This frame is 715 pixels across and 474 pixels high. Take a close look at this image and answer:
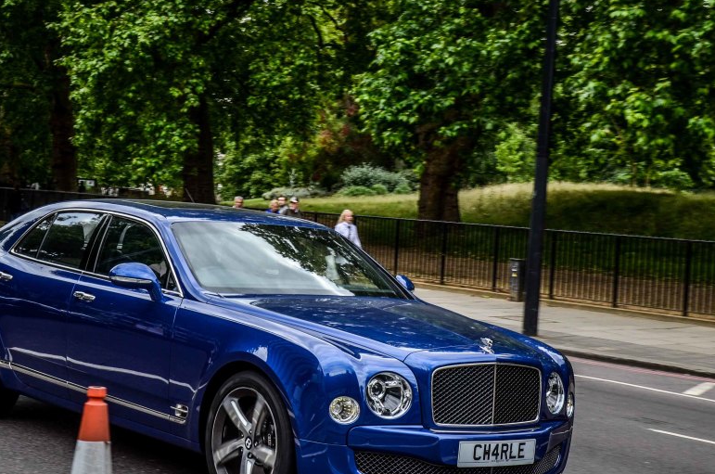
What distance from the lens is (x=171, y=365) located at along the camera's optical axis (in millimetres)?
6521

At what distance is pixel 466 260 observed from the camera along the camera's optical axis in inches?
1029

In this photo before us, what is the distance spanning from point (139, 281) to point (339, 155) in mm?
50011

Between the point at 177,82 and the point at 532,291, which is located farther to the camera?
the point at 177,82

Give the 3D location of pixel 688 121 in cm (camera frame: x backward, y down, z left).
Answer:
(-1923, -188, -537)

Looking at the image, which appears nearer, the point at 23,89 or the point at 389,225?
the point at 389,225

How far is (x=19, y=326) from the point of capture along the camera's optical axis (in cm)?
783

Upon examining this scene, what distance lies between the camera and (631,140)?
67.3 feet

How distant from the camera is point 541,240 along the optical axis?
17789mm

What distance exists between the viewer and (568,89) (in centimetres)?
2473

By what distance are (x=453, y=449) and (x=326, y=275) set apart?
1.82 metres

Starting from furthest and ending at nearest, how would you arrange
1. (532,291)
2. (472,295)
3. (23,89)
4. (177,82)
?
(23,89), (177,82), (472,295), (532,291)

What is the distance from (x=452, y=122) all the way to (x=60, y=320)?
19.7 metres

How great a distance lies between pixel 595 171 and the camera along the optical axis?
4049 cm

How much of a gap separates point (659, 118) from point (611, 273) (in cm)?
498

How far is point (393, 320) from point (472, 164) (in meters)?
32.0

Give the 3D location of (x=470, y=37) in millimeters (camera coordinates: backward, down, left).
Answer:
(-25549, -4300, -2439)

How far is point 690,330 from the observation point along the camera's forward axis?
20.3m

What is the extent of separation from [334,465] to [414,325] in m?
0.98

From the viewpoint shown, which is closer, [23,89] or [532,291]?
[532,291]

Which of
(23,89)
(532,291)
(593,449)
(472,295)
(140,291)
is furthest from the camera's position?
(23,89)

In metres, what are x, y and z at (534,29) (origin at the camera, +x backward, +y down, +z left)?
(-24.71, -4.33, -3.69)

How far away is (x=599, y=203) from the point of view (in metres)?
34.0
